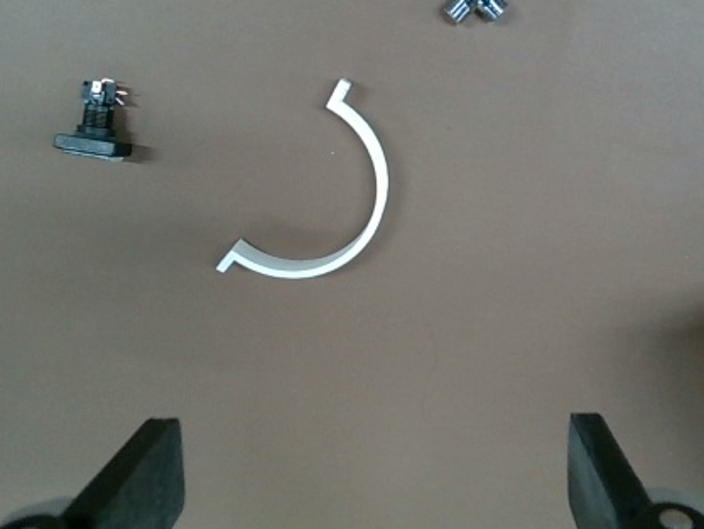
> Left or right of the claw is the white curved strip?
left
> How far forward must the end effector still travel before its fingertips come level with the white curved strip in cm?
39.8 cm
